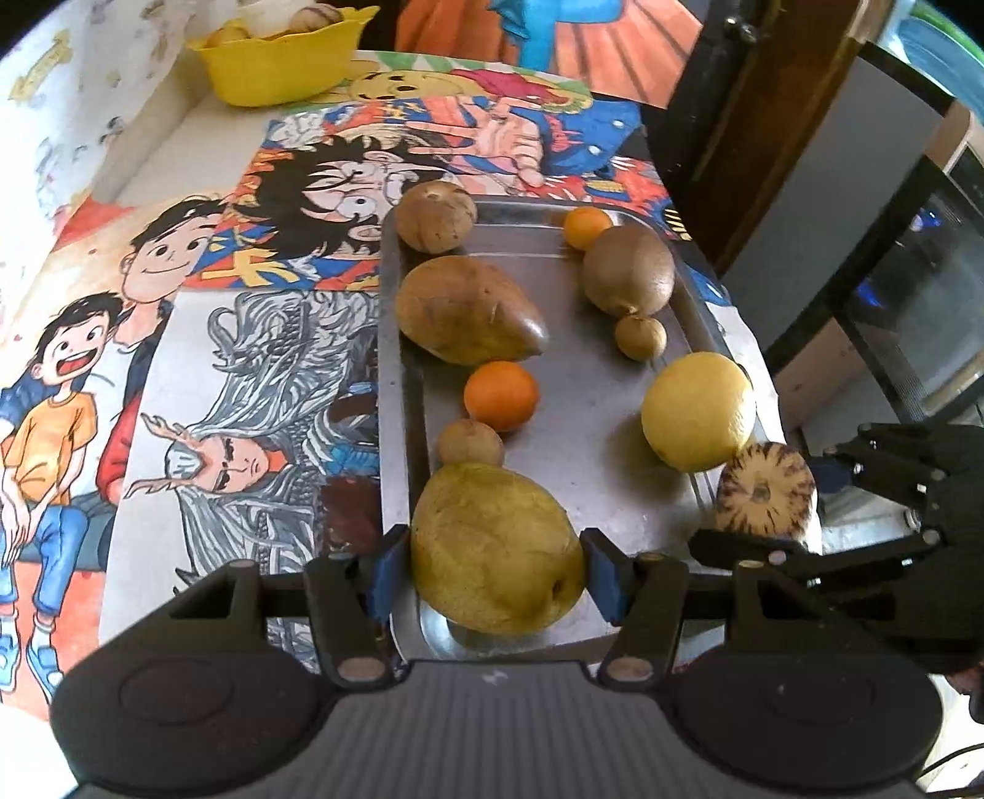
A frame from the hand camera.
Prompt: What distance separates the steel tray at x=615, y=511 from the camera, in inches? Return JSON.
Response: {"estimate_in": 7.9}

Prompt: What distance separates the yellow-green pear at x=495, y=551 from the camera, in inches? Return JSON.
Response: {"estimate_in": 4.7}

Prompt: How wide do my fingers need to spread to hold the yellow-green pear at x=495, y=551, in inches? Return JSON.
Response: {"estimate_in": 1.9}

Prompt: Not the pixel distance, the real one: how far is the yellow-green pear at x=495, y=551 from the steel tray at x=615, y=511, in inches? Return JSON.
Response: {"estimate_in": 3.9}

